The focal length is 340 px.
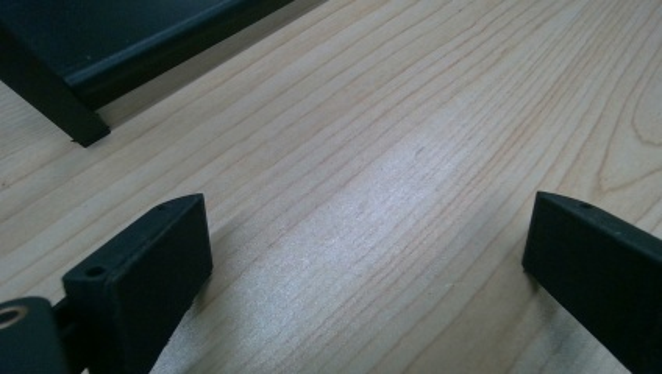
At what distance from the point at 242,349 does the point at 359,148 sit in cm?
3.0

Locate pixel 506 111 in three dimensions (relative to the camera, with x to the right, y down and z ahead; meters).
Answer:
(0.028, -0.012, 0.053)

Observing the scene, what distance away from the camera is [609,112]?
0.05m

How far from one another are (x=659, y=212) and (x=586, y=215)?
0.077 feet

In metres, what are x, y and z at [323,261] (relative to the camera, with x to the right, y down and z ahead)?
(-0.001, 0.009, 0.043)

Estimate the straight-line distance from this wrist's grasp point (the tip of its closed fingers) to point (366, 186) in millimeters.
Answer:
67

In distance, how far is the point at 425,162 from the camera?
49 mm

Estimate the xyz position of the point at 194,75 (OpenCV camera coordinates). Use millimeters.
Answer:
(-23, -19, 56)

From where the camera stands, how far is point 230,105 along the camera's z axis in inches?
2.10

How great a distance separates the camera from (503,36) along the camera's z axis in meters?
0.06

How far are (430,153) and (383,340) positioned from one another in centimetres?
2.7

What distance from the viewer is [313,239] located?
0.145ft

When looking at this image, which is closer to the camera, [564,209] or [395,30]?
[564,209]

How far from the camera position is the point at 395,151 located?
5.0 cm

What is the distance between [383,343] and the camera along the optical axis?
0.127ft

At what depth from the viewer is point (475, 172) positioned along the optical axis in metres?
0.05

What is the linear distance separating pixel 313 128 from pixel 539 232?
0.03 m

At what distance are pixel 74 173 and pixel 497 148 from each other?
62 mm

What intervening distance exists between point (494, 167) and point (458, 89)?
15 millimetres

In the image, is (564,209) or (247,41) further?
(247,41)

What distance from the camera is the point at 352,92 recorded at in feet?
0.18

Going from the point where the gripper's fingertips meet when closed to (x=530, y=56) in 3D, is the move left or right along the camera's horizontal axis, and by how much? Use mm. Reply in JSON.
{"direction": "right", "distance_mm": 25}

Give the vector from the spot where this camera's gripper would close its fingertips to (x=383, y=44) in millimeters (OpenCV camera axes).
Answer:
(0, -32, -55)
